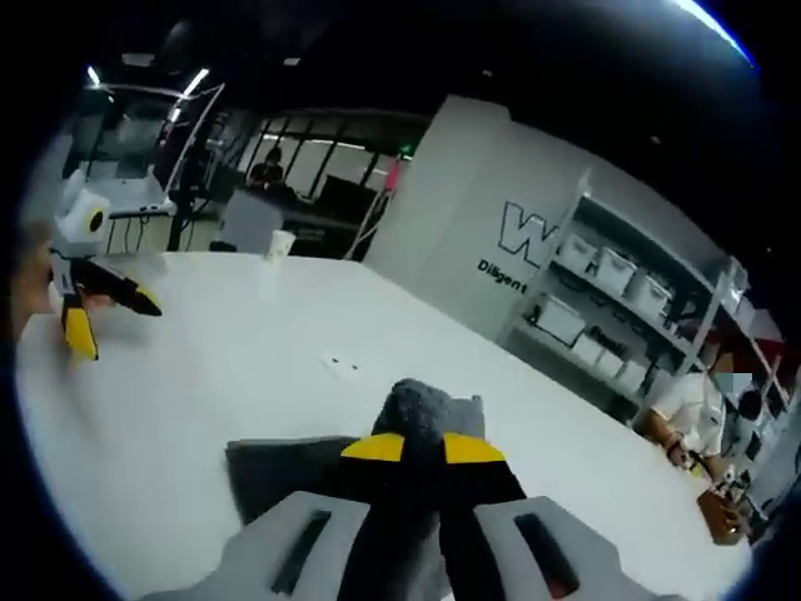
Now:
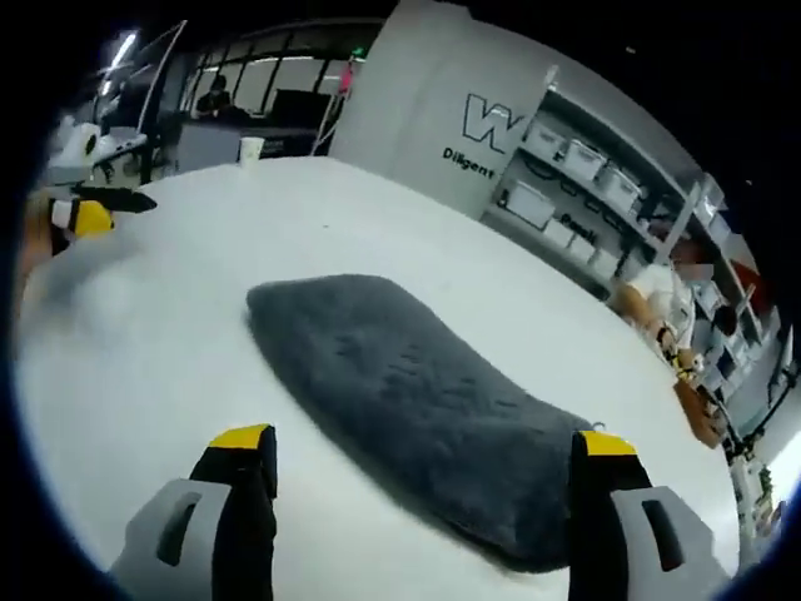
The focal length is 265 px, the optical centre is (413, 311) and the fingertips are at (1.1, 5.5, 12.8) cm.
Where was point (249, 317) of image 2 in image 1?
[227, 466]
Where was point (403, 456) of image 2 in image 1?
out of view
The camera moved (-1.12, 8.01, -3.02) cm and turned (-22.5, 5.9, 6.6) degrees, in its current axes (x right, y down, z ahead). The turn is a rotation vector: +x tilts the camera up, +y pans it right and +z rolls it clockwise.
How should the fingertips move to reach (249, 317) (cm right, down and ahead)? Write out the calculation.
Same point in image 1: (227, 466)
Lens distortion: too large to triangulate
Depth ≈ 22.5 cm
Right of the camera ≈ -16.2 cm
Down from the camera ≈ 0.6 cm
Offset = (right, down, depth) − fingertips = (-16.2, 0.6, 22.5) − (1.1, 5.5, 12.8) = (-17.3, -4.9, 9.7) cm
Is that point where the fingertips would close? no
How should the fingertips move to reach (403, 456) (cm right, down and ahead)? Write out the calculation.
Same point in image 1: out of view, so can't triangulate
Depth ≈ 16.4 cm
Right of the camera ≈ -0.7 cm
Down from the camera ≈ 10.0 cm
Offset = (right, down, depth) − fingertips = (-0.7, 10.0, 16.4) − (1.1, 5.5, 12.8) = (-1.8, 4.5, 3.6) cm
Is that point where the fingertips would close? no
